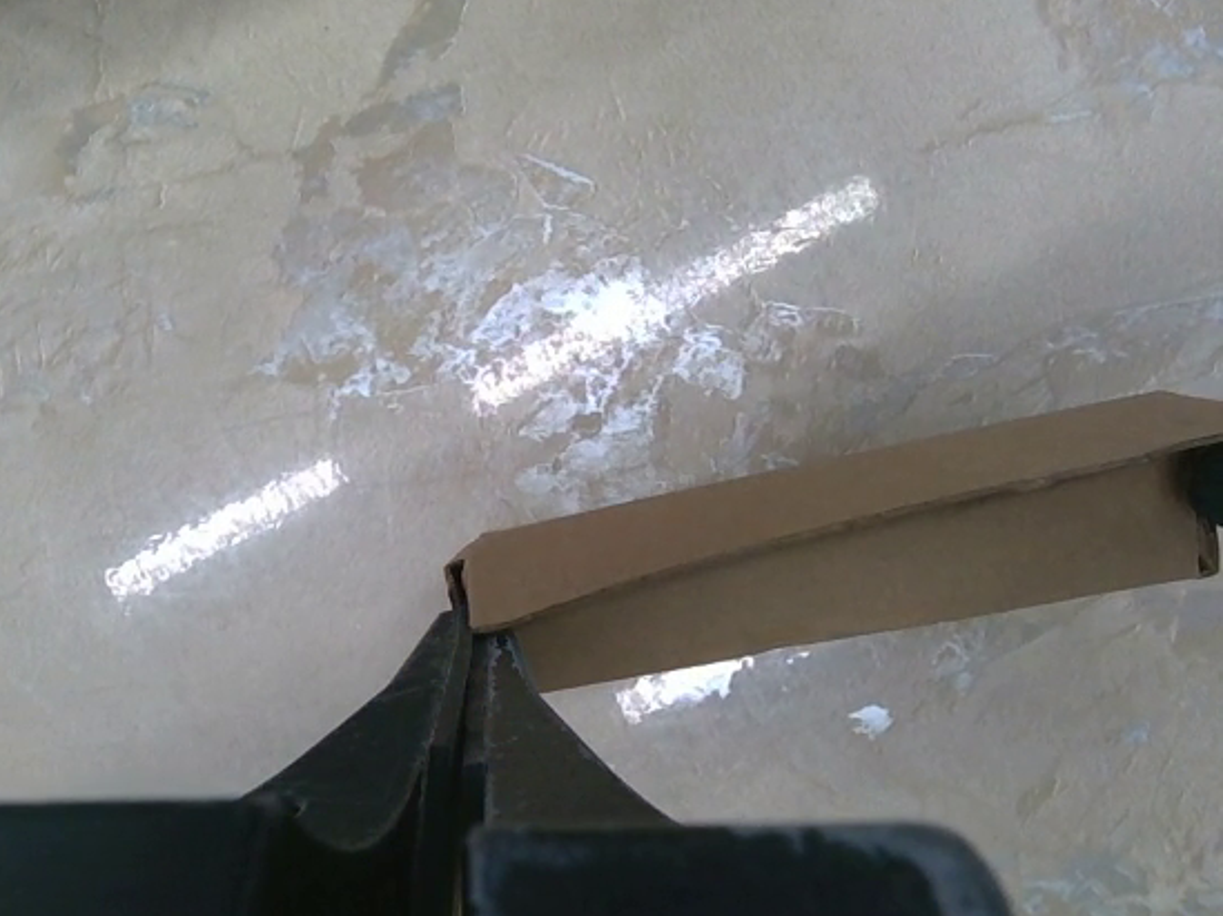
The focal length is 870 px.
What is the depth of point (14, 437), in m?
0.237
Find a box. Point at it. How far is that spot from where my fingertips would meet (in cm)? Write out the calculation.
Where the fingertips would meet: at (476, 639), depth ≈ 14.8 cm
Box: at (1052, 509), depth ≈ 14.4 cm
Ahead = object depth - fingertip depth = 14.4 - 14.8 = -0.4 cm
Right of the fingertips ≈ 9.7 cm
Down from the fingertips ≈ -2.2 cm
Straight-line distance = sqrt(ahead^2 + right^2 + down^2) = sqrt((-0.4)^2 + 9.7^2 + (-2.2)^2) = 10.0 cm
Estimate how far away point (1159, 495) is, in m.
0.144
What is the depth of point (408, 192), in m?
0.233
